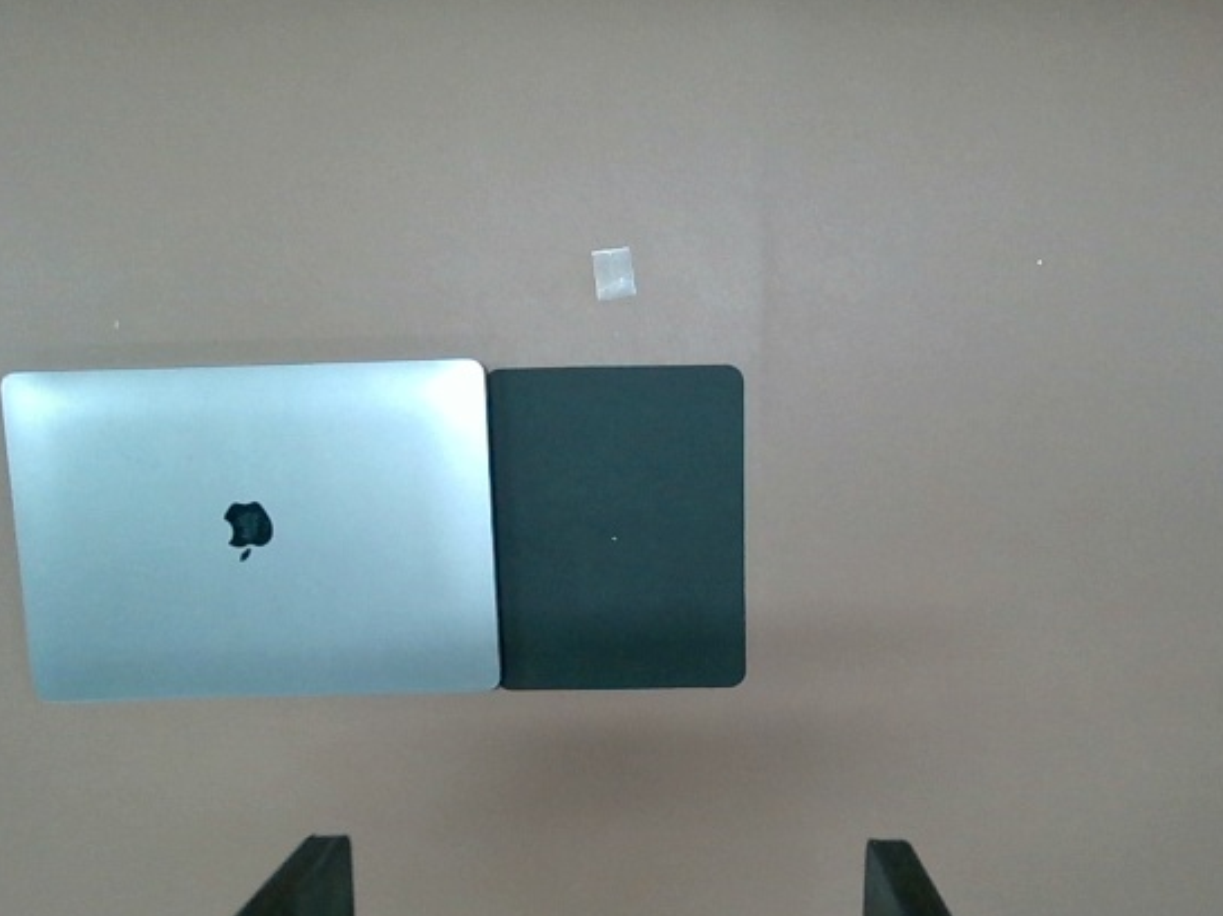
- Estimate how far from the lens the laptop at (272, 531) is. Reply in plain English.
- From the viewpoint of this photo, the laptop at (272, 531) is 52.7 centimetres away.
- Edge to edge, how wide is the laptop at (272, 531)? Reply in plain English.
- The laptop at (272, 531) has a width of 20.1 centimetres.
